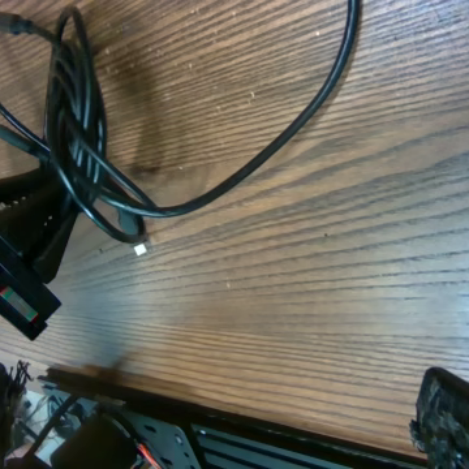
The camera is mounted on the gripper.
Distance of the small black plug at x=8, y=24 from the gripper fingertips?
28.5 cm
